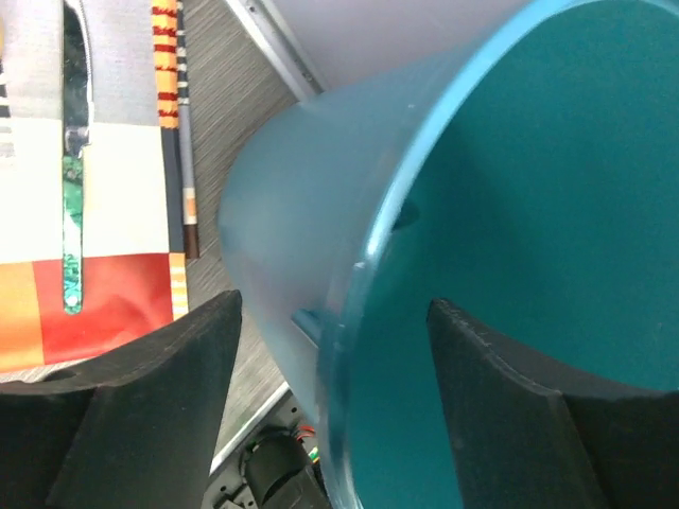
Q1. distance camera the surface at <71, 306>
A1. 12.1 inches.

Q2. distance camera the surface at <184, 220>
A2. 13.1 inches.

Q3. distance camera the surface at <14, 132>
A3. 10.7 inches.

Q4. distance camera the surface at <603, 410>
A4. 2.0 inches.

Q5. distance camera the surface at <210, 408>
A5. 4.6 inches.

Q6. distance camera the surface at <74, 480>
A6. 2.5 inches.

